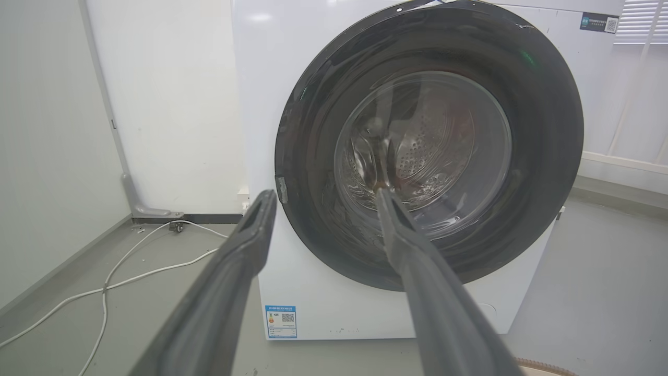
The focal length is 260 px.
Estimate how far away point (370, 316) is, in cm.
60.9
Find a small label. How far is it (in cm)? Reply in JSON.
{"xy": [282, 314], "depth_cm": 59.8}
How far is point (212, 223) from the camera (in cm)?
123.2
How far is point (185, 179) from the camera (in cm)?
113.4
